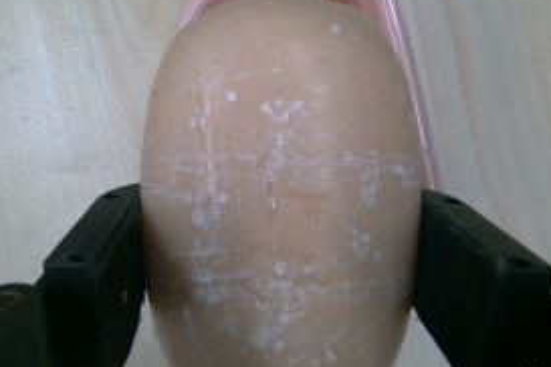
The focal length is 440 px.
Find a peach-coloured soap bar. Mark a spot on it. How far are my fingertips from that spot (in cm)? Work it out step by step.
Where the fingertips would meet: pixel (266, 206), depth ≈ 11.2 cm
Peach-coloured soap bar: pixel (283, 206), depth ≈ 7.4 cm
Forward = object depth − fingertip depth = 7.4 − 11.2 = -3.8 cm
Right of the fingertips ≈ 0.0 cm
Down from the fingertips ≈ -0.2 cm
Total distance = √(forward² + right² + down²) = √((-3.8)² + 0.0² + (-0.2)²) = 3.8 cm
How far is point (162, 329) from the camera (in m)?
0.086
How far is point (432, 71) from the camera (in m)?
0.197
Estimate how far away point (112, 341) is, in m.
0.073
